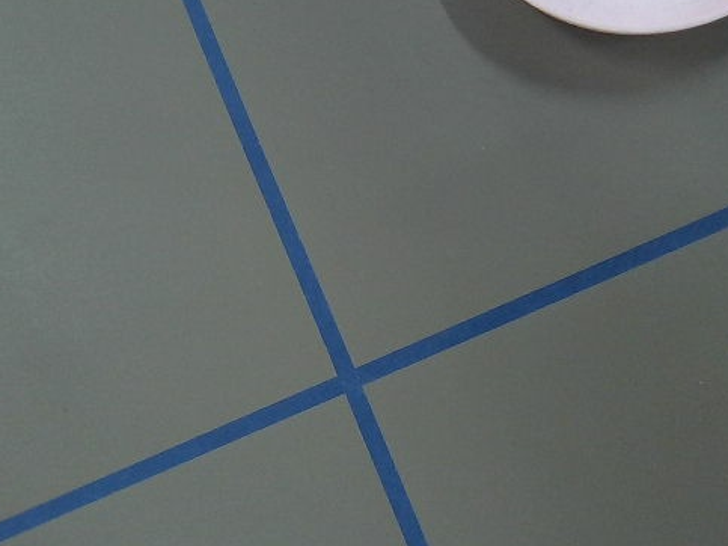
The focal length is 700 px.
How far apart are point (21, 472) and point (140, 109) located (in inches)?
8.48

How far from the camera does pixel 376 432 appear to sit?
0.376 metres

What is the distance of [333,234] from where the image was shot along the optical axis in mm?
388

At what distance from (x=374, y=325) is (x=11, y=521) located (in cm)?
22.8

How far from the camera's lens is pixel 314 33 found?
40.1cm

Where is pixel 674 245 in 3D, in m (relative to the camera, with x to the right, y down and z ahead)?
(0.165, -0.015, 0.373)

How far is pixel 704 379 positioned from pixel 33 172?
38.9 cm

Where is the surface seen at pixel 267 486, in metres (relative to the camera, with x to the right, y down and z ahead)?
(-0.052, 0.115, 0.378)

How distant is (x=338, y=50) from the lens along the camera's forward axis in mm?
399

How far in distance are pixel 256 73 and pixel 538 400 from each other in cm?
24.1

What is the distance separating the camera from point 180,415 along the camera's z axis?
38.5 centimetres

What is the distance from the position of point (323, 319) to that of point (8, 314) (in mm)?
182

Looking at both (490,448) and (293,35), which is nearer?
(490,448)

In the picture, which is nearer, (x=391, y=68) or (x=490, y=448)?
(x=490, y=448)

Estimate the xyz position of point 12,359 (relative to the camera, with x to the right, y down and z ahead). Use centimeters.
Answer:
(-19.9, 4.9, 39.7)

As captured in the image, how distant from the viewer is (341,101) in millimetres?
396

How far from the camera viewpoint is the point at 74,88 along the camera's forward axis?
41.0cm

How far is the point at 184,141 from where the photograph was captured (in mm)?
401

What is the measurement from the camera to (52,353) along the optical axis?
1.296 ft

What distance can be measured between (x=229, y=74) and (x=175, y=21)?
0.155 feet
